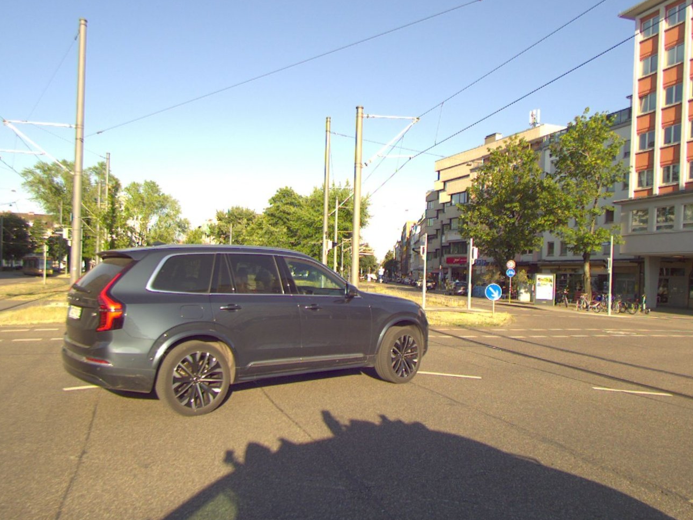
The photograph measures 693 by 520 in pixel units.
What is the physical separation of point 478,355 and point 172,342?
6.35 metres

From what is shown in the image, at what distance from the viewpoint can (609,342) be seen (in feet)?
43.1

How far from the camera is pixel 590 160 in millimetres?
41144

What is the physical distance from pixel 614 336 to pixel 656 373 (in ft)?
19.4

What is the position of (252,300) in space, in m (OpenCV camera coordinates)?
(-1.03, 0.42, 5.75)

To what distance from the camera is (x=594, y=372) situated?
28.5 ft

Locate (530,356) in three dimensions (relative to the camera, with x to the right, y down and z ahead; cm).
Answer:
(349, 178, 1034)

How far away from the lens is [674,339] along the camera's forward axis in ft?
45.4

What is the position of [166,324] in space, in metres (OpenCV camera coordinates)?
(-1.76, 0.60, 5.08)

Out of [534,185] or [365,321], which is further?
[534,185]

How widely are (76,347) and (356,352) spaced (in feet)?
10.6

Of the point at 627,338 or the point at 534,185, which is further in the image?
the point at 534,185

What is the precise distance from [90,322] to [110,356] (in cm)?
36

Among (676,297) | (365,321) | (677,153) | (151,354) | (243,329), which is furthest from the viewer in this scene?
(676,297)

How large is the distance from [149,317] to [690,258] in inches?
1995

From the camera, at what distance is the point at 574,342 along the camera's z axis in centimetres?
1289

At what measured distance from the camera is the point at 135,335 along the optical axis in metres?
4.95

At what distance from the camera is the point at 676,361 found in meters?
10.3

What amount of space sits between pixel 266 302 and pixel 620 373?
6087 millimetres

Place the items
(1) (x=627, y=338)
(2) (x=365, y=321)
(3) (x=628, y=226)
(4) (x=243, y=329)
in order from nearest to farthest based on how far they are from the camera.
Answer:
1. (4) (x=243, y=329)
2. (2) (x=365, y=321)
3. (1) (x=627, y=338)
4. (3) (x=628, y=226)

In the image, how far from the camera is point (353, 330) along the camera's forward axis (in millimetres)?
6667

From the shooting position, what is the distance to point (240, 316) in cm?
568

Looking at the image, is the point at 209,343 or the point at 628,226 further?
the point at 628,226
